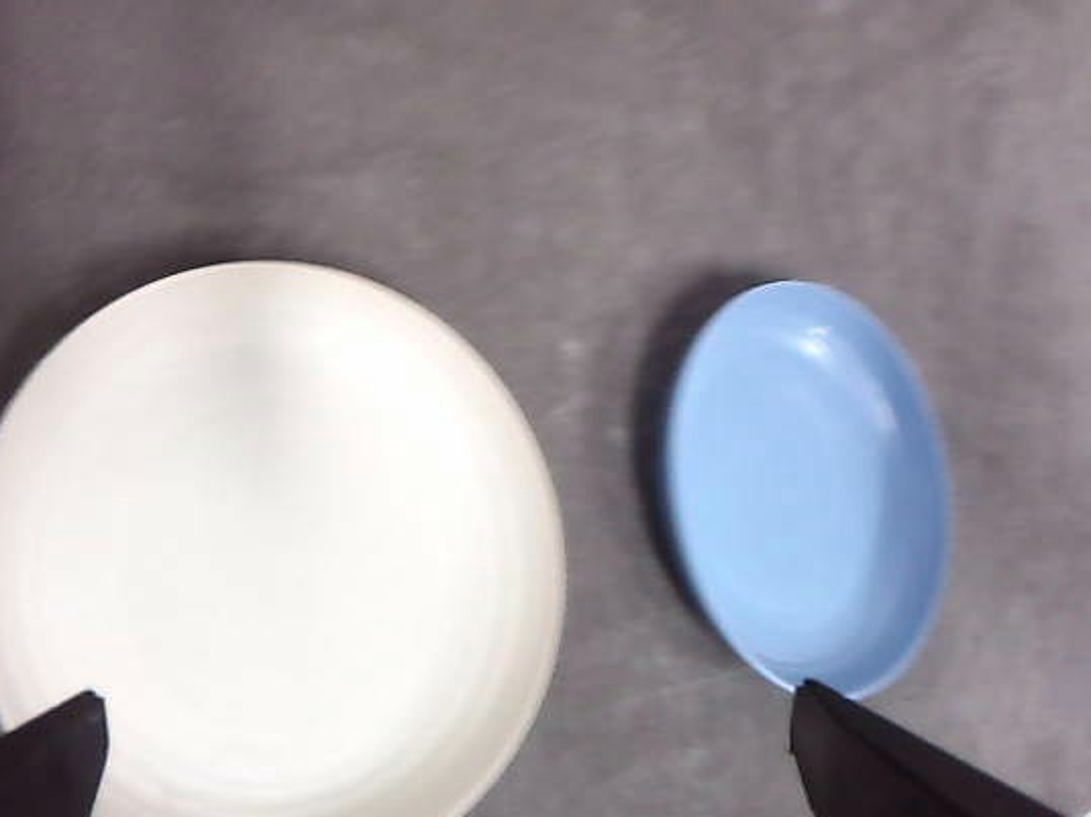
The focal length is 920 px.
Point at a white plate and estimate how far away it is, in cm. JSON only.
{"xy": [264, 520], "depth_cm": 32.3}
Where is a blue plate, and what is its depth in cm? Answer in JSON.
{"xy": [808, 483], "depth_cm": 46.8}
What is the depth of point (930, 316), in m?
0.552
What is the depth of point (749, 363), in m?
0.452
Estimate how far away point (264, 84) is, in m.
0.343
